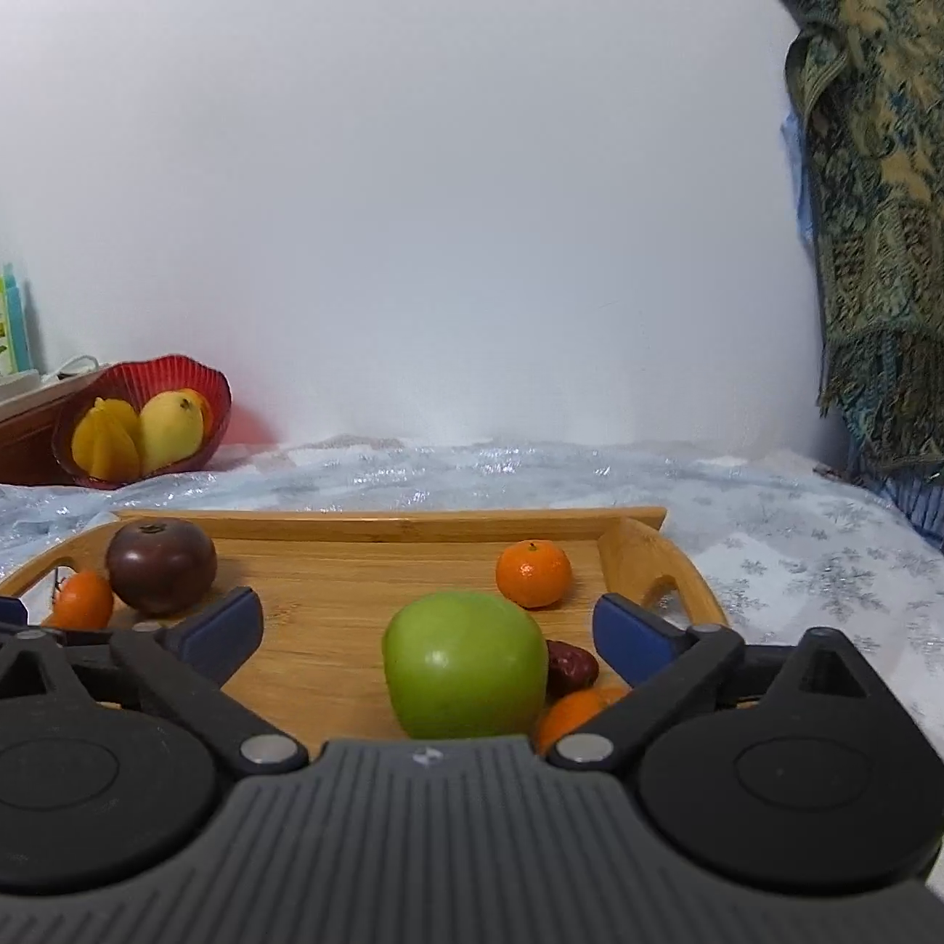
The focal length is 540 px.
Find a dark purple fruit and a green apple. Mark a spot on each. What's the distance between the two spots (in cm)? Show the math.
Dark purple fruit: at (159, 562), depth ≈ 25.1 cm
Green apple: at (465, 657), depth ≈ 15.3 cm
Offset in the image plane ≈ 15.1 cm
Depth offset = 25.1 - 15.3 = 9.8 cm
Total distance = sqrt(offset in the image plane^2 + depth offset^2) = sqrt(15.1^2 + 9.8^2) = 18.0 cm
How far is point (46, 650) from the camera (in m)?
0.070
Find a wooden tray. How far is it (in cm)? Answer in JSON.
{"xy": [332, 578], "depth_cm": 29.8}
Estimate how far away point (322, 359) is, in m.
0.643
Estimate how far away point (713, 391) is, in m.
0.574
